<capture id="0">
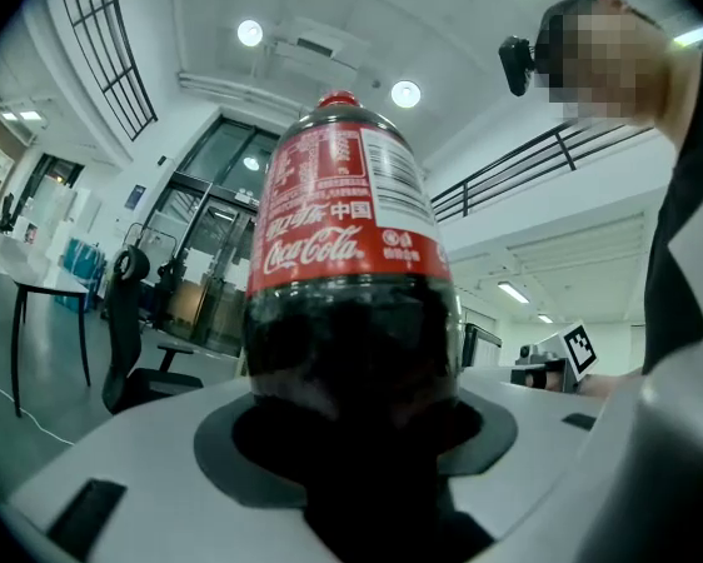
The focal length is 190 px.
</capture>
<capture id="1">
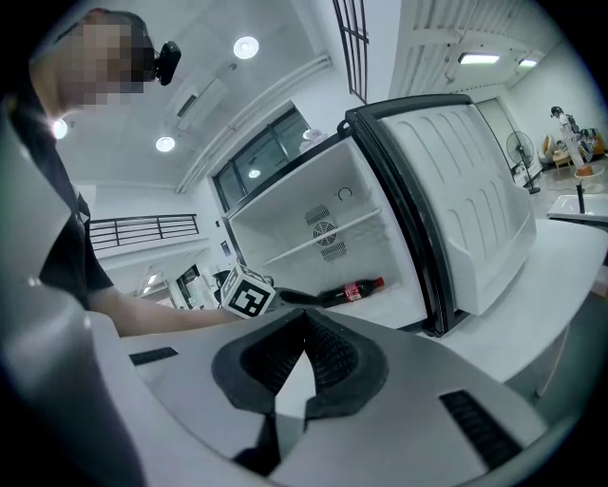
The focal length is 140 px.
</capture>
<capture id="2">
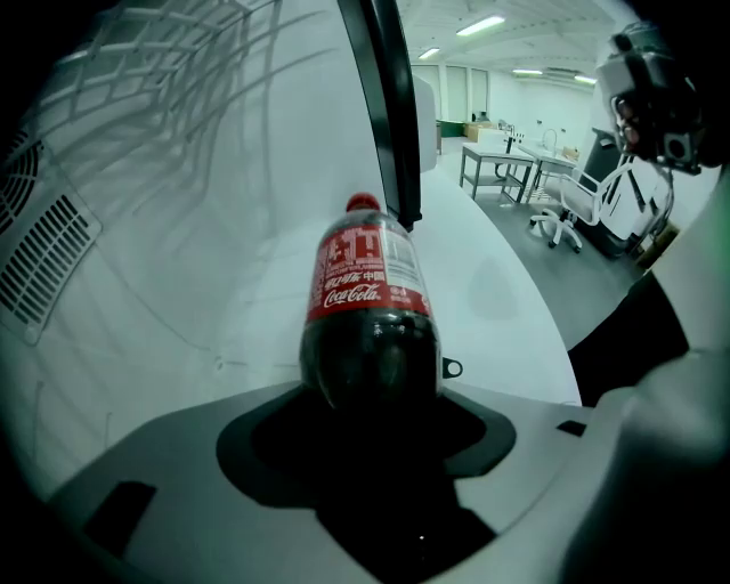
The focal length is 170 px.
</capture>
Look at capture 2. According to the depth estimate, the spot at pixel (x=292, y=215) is 0.7 feet from the camera.
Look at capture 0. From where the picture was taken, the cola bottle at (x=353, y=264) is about 0.2 feet away.
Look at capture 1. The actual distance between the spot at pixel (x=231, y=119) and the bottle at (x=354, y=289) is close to 15.9 feet.
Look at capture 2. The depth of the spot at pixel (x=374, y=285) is 0.3 feet.
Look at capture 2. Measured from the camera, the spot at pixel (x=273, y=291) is 0.5 feet away.
